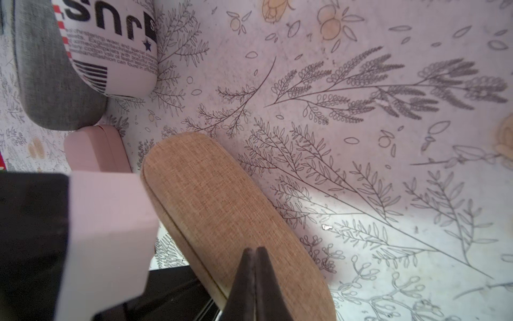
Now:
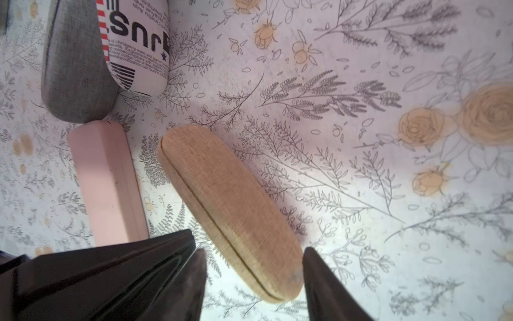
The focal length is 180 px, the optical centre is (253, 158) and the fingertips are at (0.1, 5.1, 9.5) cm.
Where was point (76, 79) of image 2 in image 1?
[54, 82]
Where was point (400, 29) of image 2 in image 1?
out of view
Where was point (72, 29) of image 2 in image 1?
[36, 20]
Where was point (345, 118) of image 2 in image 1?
[400, 121]
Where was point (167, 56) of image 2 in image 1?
[153, 44]
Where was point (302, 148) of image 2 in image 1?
[331, 162]
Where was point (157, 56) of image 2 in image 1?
[137, 45]
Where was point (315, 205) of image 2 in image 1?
[348, 238]
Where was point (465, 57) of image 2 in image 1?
out of view
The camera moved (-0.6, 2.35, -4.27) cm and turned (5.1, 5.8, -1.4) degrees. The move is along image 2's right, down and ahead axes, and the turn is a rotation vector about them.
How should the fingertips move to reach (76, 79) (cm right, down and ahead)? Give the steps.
Same point in image 1: (54, 82)
Lens distortion: small
Corrected for the turn = (54, 82) rotated by (-5.1, -5.8, 1.4) degrees = (19, 87)
Disparity in x = 19 - 76 = -57 px
Pixels from centre = 19 - 253 = -234 px
Depth = (focal length * move right - pixels from centre * move ahead) / disparity = (180 * (-0.6) - (-234) * (-4.27)) / (-57) = (-108 - 999.18) / (-57) = -1107.18 / (-57) = 19.4 cm
Right of the camera ≈ -19.2 cm
Down from the camera ≈ -8.0 cm
From the fingertips = (right, down, depth) - fingertips = (-19.2, -8.0, 19.4) - (0.1, 5.1, 9.5) = (-19.3, -13.1, 9.9) cm
Is that point where the fingertips would close? no
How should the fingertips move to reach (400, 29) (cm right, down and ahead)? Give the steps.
Same point in image 1: out of view, so can't triangulate
Estimated depth ≈ 13.4 cm
Right of the camera ≈ 11.0 cm
Down from the camera ≈ -9.0 cm
From the fingertips = (right, down, depth) - fingertips = (11.0, -9.0, 13.4) - (0.1, 5.1, 9.5) = (10.9, -14.1, 3.9) cm
Is that point where the fingertips would close? no
